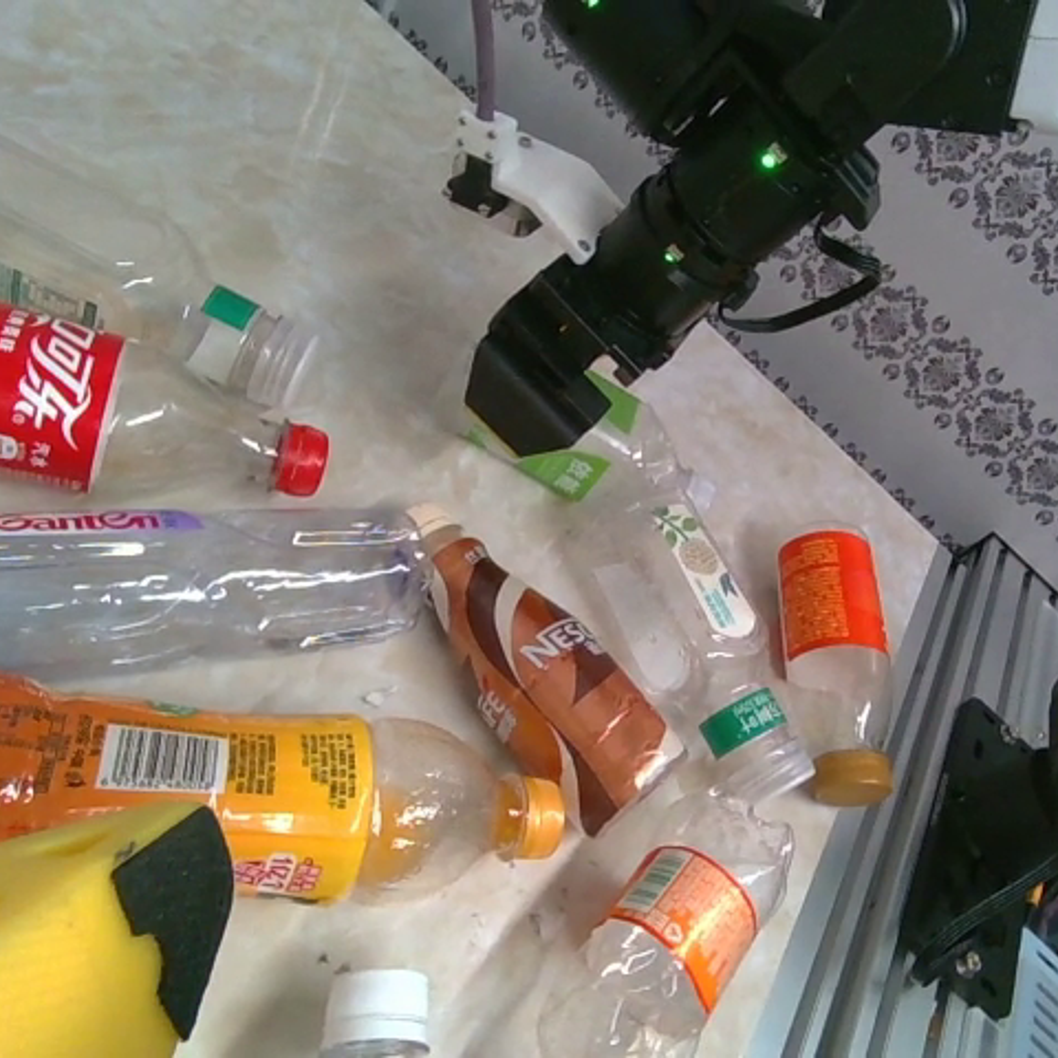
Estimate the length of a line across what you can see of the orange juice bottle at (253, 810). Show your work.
True size ≈ 5.2 cm
Edge pixels: (245, 891), (264, 718)
Size in the image = √((264 - 245)² + (891 - 718)²) = 174 px
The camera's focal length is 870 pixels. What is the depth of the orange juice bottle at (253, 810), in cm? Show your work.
Distance = focal length · true size / size in the image = 870 · 5.2 / 174 = 26.0 cm
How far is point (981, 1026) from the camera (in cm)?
43.8
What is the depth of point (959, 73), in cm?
27.3
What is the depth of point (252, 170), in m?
0.50
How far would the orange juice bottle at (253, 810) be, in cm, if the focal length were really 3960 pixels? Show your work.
Distance = focal length · true size / size in the image = 3960 · 5.2 / 174 = 118.3 cm
